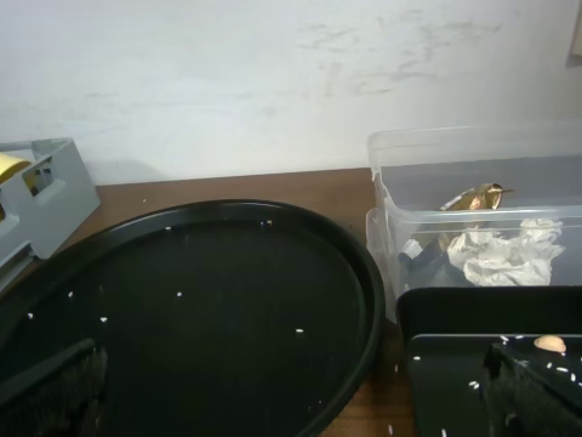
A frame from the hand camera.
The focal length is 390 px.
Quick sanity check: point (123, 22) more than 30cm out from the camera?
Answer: Yes.
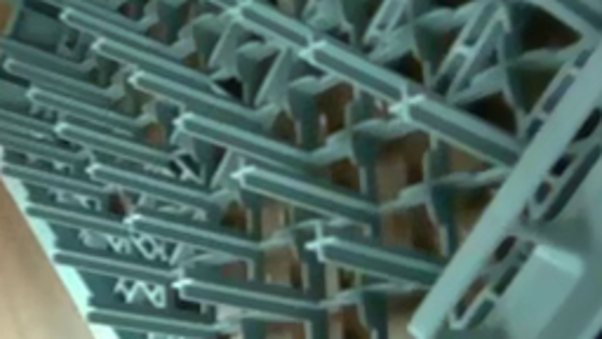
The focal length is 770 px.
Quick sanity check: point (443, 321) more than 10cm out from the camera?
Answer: Yes.
